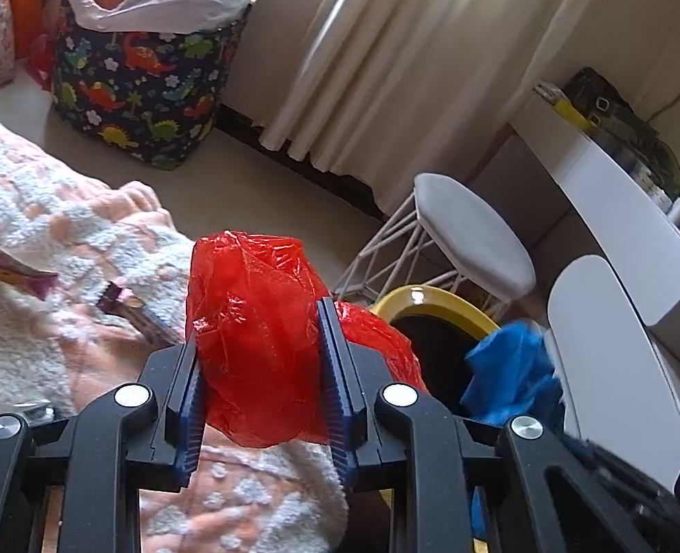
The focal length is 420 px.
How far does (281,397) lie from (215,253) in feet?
0.140

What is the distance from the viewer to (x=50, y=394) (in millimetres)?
179

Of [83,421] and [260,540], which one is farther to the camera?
[260,540]

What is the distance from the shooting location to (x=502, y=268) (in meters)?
0.809

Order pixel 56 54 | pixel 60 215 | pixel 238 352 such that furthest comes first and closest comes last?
pixel 56 54 > pixel 60 215 > pixel 238 352

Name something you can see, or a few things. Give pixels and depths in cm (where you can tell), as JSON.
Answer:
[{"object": "dinosaur-print laundry bag", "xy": [144, 89], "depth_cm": 88.8}, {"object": "white desk", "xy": [626, 226]}, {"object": "crumpled red plastic bag", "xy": [255, 323], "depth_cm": 10.1}, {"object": "white stool", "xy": [468, 240], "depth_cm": 80.7}]

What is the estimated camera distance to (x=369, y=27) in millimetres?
1034

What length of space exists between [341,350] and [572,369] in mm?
742

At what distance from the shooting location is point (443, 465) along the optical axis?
0.068 metres

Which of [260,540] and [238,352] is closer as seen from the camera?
[238,352]

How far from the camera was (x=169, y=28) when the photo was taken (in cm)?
78.3

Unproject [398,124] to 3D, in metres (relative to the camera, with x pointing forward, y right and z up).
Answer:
(1.290, 0.198, 0.477)

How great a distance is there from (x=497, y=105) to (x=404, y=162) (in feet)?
1.199

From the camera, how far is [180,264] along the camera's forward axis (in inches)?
11.42

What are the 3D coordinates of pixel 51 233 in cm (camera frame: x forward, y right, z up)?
(22.9, -18.6, 2.3)

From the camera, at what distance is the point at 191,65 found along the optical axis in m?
0.892

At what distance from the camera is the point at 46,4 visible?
985 millimetres

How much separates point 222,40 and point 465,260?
0.777m
